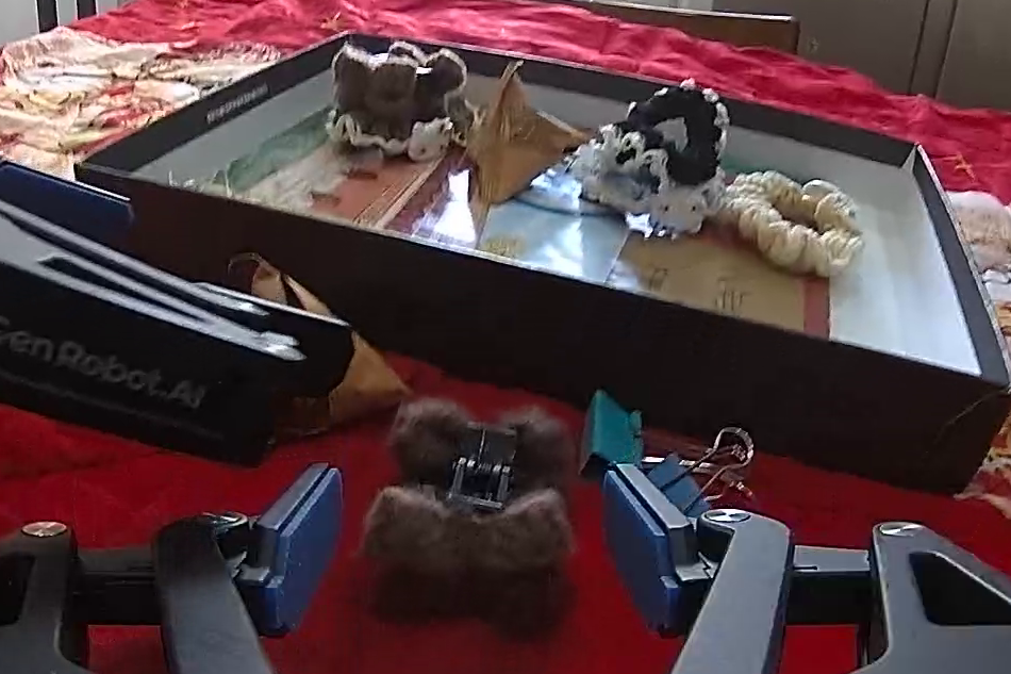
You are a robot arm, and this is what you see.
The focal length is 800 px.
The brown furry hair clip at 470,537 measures 4.2 cm across.
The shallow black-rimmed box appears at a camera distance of 19.1 cm.
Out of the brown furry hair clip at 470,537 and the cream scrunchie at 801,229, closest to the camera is the brown furry hair clip.
